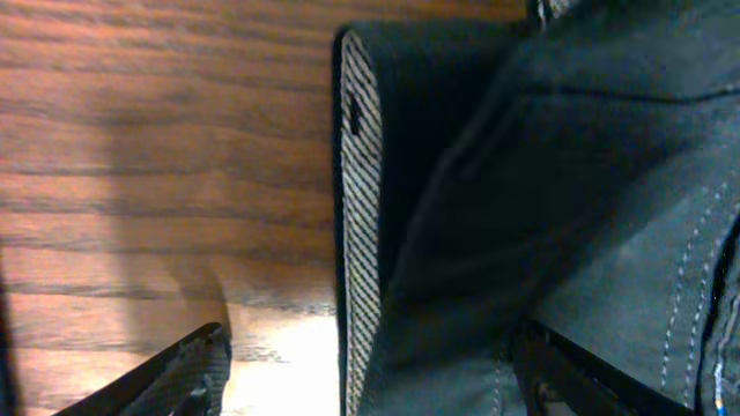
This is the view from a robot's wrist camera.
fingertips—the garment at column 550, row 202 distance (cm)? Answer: Approximately 6.1 centimetres.
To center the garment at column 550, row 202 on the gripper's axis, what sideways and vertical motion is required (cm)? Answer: 4.9 centimetres to the right and 2.9 centimetres up.
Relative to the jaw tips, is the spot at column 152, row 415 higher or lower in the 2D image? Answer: Lower.
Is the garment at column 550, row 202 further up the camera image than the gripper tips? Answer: Yes.
